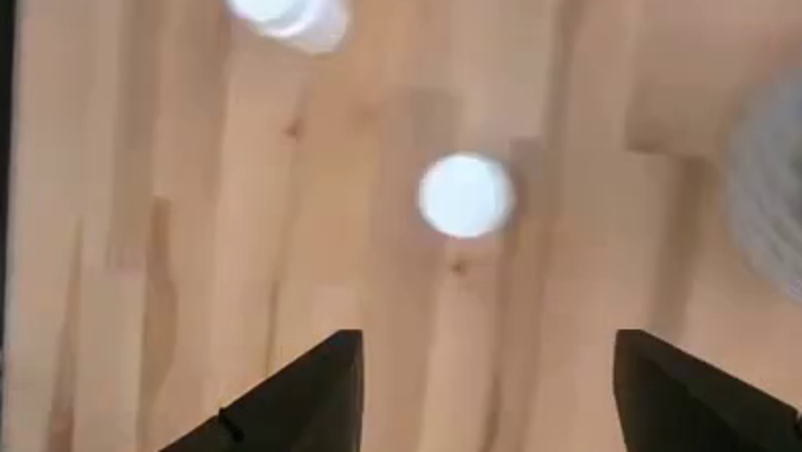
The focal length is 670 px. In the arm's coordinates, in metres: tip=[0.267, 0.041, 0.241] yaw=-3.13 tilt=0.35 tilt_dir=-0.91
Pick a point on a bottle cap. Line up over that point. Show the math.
Bottle cap: at (461, 195)
Where the gripper would land: (567, 255)
Error right in the picture ≈ -0.043 m
Error up in the picture ≈ 0.030 m
Picture right, in the arm's axes = (cos(yaw), sin(yaw)) = (cos(-3.13), sin(-3.13)) = (-1.000, -0.012)
Picture up, in the arm's axes = (-sin(yaw), cos(yaw)) = (0.012, -1.000)
Move = error right × picture right + error up × picture up = -0.043 × (-1.000, -0.012) + 0.030 × (0.012, -1.000) = (0.043, -0.029) m
Goal = tip + move = (0.267, 0.041) + (0.043, -0.029) = (0.310, 0.012) m
Distance to move = √(0.043² + (-0.029)²) = 0.052 m
Lined up before the move (within 0.02 m)? 0.052 ≥ 0.02, so no
